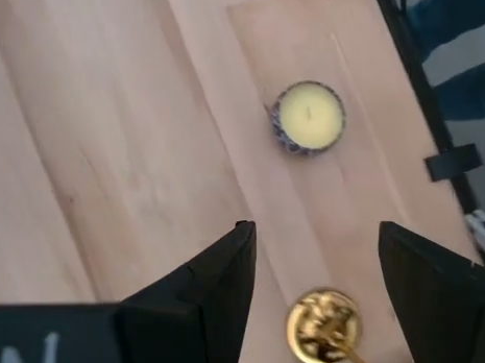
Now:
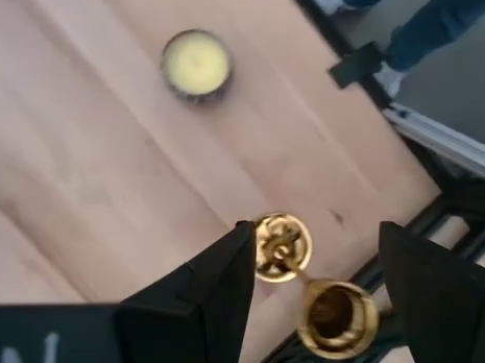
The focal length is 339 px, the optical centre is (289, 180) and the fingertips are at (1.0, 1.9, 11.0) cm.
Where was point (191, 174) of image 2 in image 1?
[261, 221]
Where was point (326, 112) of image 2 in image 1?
[412, 200]
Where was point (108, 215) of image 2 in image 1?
[161, 237]
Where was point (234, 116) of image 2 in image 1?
[321, 175]
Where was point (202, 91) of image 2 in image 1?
[307, 145]
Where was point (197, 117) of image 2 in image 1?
[286, 165]
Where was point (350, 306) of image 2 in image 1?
out of view
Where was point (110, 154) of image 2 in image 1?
[186, 175]
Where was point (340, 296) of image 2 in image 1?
out of view
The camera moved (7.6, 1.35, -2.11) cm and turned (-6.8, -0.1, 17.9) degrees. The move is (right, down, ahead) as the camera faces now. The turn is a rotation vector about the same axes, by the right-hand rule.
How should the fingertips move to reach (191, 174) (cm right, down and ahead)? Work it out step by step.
Same point in image 1: (261, 221)
Lens distortion: small
Without the rotation = (261, 221) rotated by (6.8, 0.1, -17.9) degrees = (269, 188)
Shift in x = 269 - 191 = 78 px
Pixels from centre = 269 - 289 = -20 px
Depth = (focal length · move right - pixels from centre · move ahead) / shift = (339 · 7.6 - (-20) · (-2.11)) / 78 = (2576.4 - 42.2) / 78 = 2534.2 / 78 = 32.5 cm
Right of the camera = (x - centre x) · depth / focal length = (191 - 289) · 32.5 / 339 = -9.4 cm
Down from the camera = (y - centre y) · depth / focal length = (174 - 180) · 32.5 / 339 = -0.6 cm
From the fingertips = (right, down, depth) - fingertips = (-9.4, -0.6, 32.5) - (1.0, 1.9, 11.0) = (-10.4, -2.5, 21.5) cm
Would the fingertips close on that exact spot? no
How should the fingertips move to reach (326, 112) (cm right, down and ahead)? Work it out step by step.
Same point in image 1: (412, 200)
Lens distortion: small
Without the rotation = (412, 200) rotated by (6.8, 0.1, -17.9) degrees = (407, 121)
Shift in x = 407 - 326 = 81 px
Pixels from centre = 407 - 289 = 118 px
Depth = (focal length · move right - pixels from centre · move ahead) / shift = (339 · 7.6 - 118 · (-2.11)) / 81 = (2576.4 - (-248.98)) / 81 = 2825.38 / 81 = 34.9 cm
Right of the camera = (x - centre x) · depth / focal length = (326 - 289) · 34.9 / 339 = 3.8 cm
Down from the camera = (y - centre y) · depth / focal length = (112 - 180) · 34.9 / 339 = -7.0 cm
From the fingertips = (right, down, depth) - fingertips = (3.8, -7.0, 34.9) - (1.0, 1.9, 11.0) = (2.8, -8.9, 23.9) cm
Would the fingertips close on that exact spot? no
